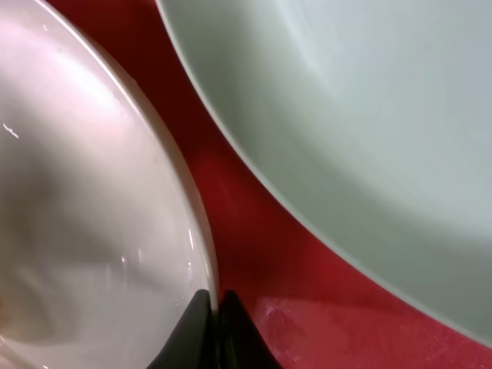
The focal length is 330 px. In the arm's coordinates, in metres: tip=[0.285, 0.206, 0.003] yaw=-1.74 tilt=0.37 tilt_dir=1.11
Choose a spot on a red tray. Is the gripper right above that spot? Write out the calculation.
Red tray: pixel (302, 277)
Going straight down, the gripper lands at: (229, 280)
Offset right in the image: about 0.022 m
Offset up in the image: about 0.006 m
Image right, in the arm's axes = (cos(yaw), sin(yaw)) = (cos(-1.74), sin(-1.74)) = (-0.168, -0.986)
Image up, in the arm's axes = (-sin(yaw), cos(yaw)) = (0.986, -0.168)
Move = offset right * image right + offset up * image up = 0.022 * (-0.168, -0.986) + 0.006 * (0.986, -0.168) = (0.002, -0.023) m
New position = tip + move = (0.285, 0.206) + (0.002, -0.023) = (0.287, 0.183) m
Length of the move = sqrt(0.002^2 + (-0.023)^2) = 0.023 m
Lined up (within 0.02 m)? 0.023 >= 0.02, so no
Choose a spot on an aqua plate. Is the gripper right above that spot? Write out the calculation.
Aqua plate: pixel (383, 112)
Going straight down, the gripper lands at: (229, 280)
Offset right in the image: about 0.036 m
Offset up in the image: about 0.055 m
Image right, in the arm's axes = (cos(yaw), sin(yaw)) = (cos(-1.74), sin(-1.74)) = (-0.168, -0.986)
Image up, in the arm's axes = (-sin(yaw), cos(yaw)) = (0.986, -0.168)
Move = offset right * image right + offset up * image up = 0.036 * (-0.168, -0.986) + 0.055 * (0.986, -0.168) = (0.048, -0.045) m
New position = tip + move = (0.285, 0.206) + (0.048, -0.045) = (0.333, 0.161) m
Length of the move = sqrt(0.048^2 + (-0.045)^2) = 0.066 m
Lined up (within 0.02 m)? 0.066 >= 0.02, so no
